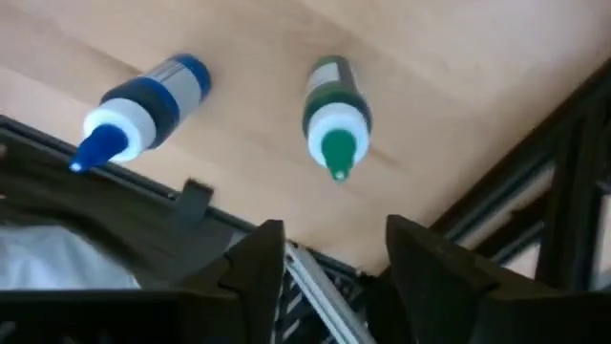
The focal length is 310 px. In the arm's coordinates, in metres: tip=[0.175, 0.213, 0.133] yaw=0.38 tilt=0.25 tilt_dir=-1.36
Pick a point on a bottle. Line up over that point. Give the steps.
Bottle: pixel (145, 106)
Going straight down, the gripper lands at: (329, 89)
Error right in the image ≈ -0.096 m
Error up in the image ≈ 0.016 m (measured parallel to the ground, though from here the point appears below the landing spot)
Image right, in the arm's axes = (cos(yaw), sin(yaw)) = (cos(0.38), sin(0.38)) = (0.929, 0.371)
Image up, in the arm's axes = (-sin(yaw), cos(yaw)) = (-0.371, 0.929)
Move = error right × image right + error up × image up = -0.096 × (0.929, 0.371) + 0.016 × (-0.371, 0.929) = (-0.095, -0.021) m
Target = tip + move = (0.175, 0.213) + (-0.095, -0.021) = (0.080, 0.192) m
Distance to move = √((-0.095)² + (-0.021)²) = 0.097 m
Lined up already (within 0.02 m)? 0.097 ≥ 0.02, so no
